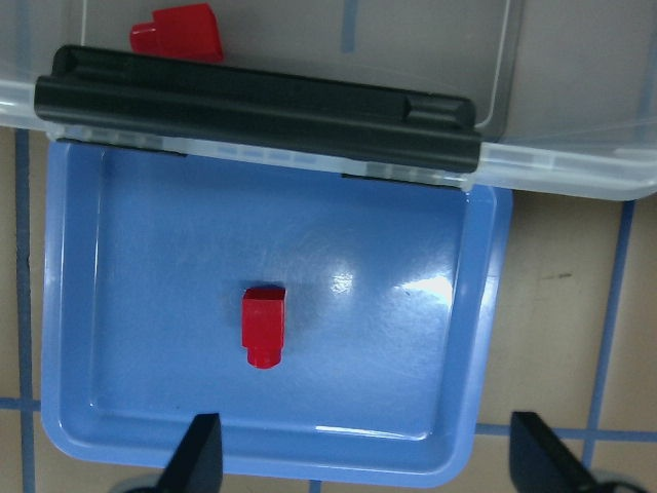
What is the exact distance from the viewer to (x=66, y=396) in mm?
367

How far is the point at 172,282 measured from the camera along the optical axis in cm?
37.5

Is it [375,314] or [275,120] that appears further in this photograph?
[375,314]

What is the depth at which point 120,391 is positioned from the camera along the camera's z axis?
38.6 cm

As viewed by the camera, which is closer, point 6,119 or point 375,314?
point 6,119

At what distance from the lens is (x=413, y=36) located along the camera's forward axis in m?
0.357

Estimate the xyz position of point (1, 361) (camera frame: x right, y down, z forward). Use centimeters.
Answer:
(-26.5, 9.2, 37.8)

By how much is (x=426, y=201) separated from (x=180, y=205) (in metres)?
0.192

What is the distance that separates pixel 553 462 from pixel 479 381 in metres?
0.269

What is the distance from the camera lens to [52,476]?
394 millimetres

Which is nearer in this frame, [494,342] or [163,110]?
[163,110]

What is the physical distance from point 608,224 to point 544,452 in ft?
1.060

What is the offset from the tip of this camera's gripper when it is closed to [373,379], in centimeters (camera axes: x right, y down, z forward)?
(2.2, 5.2, 23.5)

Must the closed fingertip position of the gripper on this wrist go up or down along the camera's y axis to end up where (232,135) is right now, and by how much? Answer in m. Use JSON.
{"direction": "up", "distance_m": 0.104}

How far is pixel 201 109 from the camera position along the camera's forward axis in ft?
0.626

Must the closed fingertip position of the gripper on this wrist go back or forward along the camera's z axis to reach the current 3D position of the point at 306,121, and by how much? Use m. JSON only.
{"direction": "forward", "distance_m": 0.033}

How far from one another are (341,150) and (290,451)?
0.280 meters

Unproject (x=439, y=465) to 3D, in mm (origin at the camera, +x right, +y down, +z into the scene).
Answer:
(86, 176, 380)

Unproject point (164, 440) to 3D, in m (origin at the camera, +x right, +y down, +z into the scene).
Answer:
(-0.135, 0.156, 0.380)

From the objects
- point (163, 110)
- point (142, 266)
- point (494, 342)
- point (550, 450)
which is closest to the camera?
point (550, 450)

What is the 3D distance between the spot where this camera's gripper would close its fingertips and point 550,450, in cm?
5.9

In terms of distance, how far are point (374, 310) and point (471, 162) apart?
0.212 metres

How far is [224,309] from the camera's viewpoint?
1.249 ft

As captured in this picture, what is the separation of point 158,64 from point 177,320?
23.4cm

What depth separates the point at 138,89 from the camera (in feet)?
0.622

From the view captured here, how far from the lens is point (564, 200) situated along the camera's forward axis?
0.382 metres

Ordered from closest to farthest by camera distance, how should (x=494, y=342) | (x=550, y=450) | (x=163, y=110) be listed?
(x=550, y=450), (x=163, y=110), (x=494, y=342)
